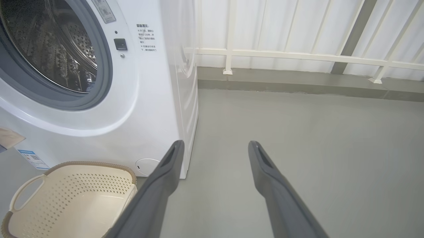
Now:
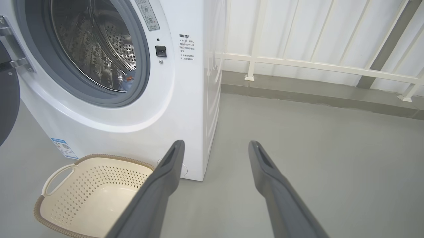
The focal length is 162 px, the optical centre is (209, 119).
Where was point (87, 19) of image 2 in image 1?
[47, 20]
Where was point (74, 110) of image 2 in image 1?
[38, 117]
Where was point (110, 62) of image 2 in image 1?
[76, 64]
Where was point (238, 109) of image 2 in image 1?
[219, 104]
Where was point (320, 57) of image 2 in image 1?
[293, 46]
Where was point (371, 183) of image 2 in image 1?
[349, 163]
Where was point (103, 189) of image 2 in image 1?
[80, 198]
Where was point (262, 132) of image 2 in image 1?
[243, 124]
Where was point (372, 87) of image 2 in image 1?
[345, 72]
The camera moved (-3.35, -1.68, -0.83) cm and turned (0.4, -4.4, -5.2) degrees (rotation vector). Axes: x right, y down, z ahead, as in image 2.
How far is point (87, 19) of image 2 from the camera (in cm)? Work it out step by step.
In image 1: (47, 20)
Lens distortion: too large to triangulate
Depth by eye ≈ 55.2 cm
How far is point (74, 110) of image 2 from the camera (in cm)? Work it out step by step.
In image 1: (38, 117)
Lens distortion: too large to triangulate
Depth by eye ≈ 47.3 cm
